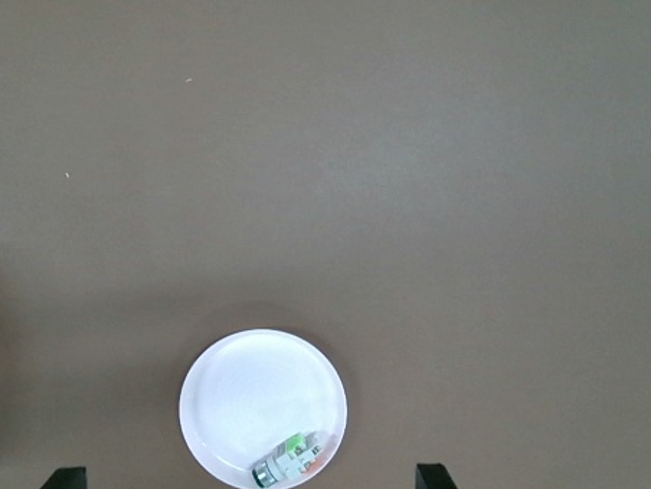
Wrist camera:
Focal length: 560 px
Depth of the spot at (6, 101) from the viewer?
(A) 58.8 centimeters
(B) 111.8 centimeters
A
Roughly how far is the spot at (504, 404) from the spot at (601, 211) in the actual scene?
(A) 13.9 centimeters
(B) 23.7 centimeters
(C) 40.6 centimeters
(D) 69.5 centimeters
B
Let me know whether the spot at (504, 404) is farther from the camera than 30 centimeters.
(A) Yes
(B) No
A
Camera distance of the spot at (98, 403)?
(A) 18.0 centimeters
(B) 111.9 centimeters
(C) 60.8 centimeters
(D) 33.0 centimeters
C
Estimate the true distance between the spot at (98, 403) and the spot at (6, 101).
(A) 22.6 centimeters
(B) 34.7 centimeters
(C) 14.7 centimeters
B
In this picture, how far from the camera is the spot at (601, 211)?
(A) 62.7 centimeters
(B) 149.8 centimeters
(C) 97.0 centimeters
A
